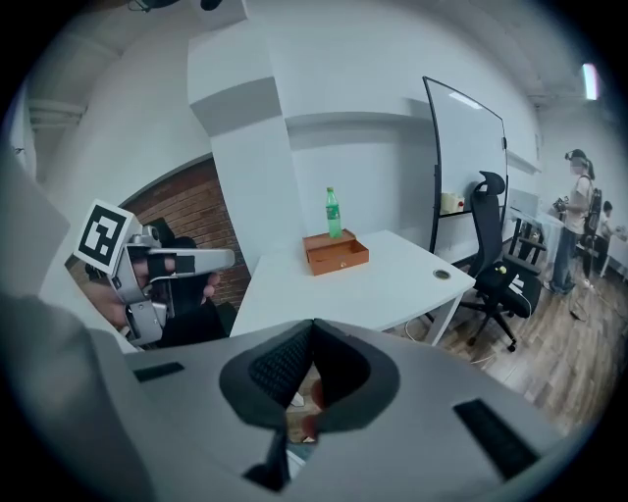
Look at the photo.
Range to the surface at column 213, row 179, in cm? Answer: 79.7 centimetres.
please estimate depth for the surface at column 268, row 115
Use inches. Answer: 21.8 inches.
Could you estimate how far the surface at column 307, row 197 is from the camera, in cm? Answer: 91.8 centimetres.
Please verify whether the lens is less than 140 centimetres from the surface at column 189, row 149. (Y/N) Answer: Y.
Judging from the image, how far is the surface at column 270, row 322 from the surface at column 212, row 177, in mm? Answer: 944 millimetres.
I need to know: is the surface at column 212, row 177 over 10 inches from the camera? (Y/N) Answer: Y.
